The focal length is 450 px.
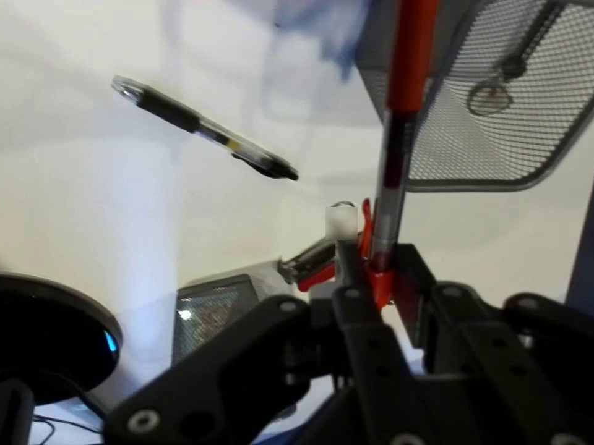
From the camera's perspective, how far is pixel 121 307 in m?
0.414

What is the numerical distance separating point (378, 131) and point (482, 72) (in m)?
0.081

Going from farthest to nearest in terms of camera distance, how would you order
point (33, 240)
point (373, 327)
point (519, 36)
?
point (33, 240)
point (519, 36)
point (373, 327)

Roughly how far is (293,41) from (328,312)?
200mm

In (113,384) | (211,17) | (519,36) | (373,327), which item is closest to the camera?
(373,327)

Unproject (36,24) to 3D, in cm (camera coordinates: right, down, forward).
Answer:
(-13.5, -10.3, 23.6)

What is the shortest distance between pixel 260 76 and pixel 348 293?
7.75 inches

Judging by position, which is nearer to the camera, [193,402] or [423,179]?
[193,402]

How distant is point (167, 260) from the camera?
1.259ft

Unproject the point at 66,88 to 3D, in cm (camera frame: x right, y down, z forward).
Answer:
(-13.3, -7.7, 26.2)

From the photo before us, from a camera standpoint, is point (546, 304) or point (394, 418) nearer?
point (394, 418)

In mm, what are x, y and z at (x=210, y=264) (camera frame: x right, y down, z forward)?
(-77, 37, 400)

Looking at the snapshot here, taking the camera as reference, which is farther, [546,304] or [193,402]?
[546,304]

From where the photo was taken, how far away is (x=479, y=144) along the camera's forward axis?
0.861ft

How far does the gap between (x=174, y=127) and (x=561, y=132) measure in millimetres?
227

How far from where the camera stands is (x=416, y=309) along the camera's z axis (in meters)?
0.137

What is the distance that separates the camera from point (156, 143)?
301 mm

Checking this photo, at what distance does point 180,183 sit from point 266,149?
0.068 m

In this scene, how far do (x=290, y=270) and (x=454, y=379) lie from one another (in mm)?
324

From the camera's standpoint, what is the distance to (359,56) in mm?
289

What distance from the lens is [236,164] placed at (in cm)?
32.9

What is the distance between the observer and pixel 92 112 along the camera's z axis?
10.87 inches

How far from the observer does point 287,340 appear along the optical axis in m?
0.112
